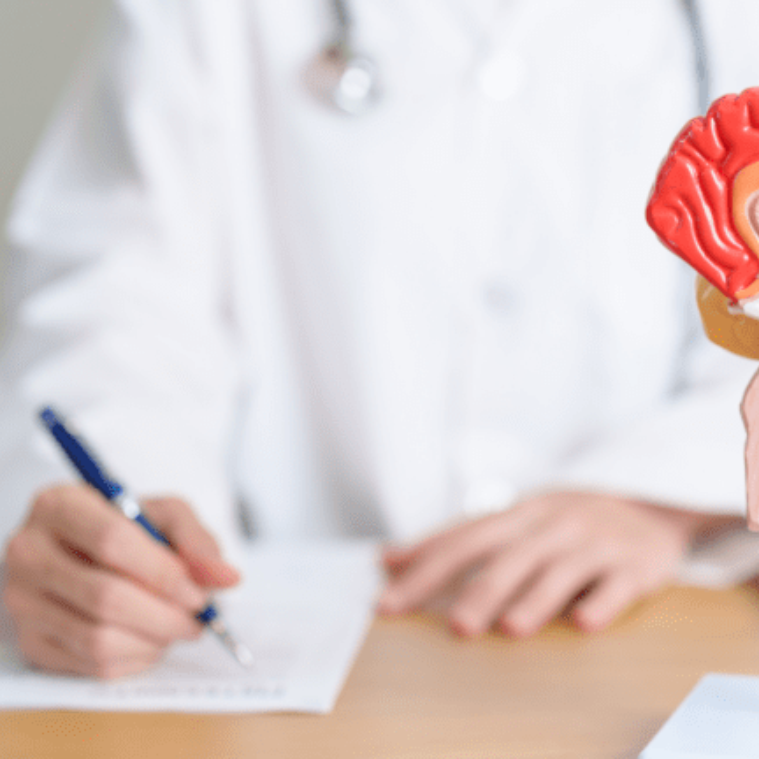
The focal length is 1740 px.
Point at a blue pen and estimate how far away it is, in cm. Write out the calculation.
Position in the image: (132, 513)
Endpoints: (44, 408), (250, 665)
Apparent span = sqrt((250 - 44)**2 + (665 - 408)**2) = 329 px
Physical span ~ 12.7 cm
Distance = focal length * physical span / apparent span = 1740 * 12.7 / 329 = 67.2 cm
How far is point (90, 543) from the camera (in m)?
0.660
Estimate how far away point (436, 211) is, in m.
0.888
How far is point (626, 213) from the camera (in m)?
0.904
